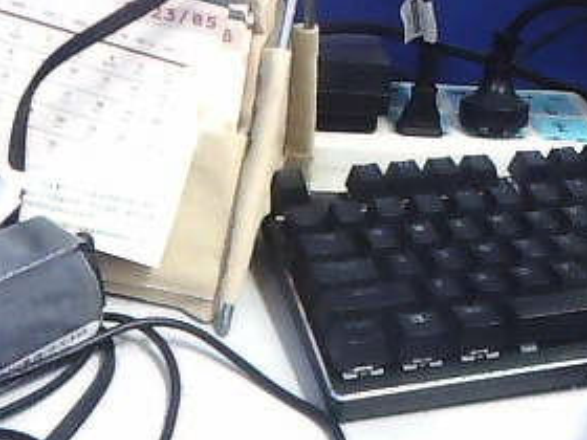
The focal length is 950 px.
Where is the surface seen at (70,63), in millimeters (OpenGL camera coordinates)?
(-93, 65, -401)

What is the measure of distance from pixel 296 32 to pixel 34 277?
151 millimetres

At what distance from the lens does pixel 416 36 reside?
1.589 feet

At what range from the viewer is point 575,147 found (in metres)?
0.509

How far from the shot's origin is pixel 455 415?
359mm

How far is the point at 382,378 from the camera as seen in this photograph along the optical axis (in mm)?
354

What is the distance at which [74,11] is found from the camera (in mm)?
402

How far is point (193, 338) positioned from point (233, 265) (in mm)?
34

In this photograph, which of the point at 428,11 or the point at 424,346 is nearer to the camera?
the point at 424,346

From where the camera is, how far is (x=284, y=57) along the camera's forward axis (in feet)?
1.285

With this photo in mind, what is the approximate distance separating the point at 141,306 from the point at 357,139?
0.515ft

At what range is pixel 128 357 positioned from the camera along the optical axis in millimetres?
383

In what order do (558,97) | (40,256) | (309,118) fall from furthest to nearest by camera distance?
(558,97) > (309,118) > (40,256)

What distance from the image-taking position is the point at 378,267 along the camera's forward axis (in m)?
0.392

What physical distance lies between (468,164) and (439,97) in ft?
0.359

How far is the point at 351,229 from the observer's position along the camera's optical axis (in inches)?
16.18

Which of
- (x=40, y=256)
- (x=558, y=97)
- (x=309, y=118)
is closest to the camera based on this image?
(x=40, y=256)

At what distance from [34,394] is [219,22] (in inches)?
6.40

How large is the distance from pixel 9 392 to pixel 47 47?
0.143 meters

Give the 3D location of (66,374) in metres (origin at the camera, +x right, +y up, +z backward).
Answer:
(-0.086, -0.058, -0.369)

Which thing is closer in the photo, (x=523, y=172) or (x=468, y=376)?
(x=468, y=376)

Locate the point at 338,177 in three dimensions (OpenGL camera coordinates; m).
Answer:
(0.022, 0.021, -0.471)

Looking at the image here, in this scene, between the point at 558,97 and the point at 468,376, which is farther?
the point at 558,97
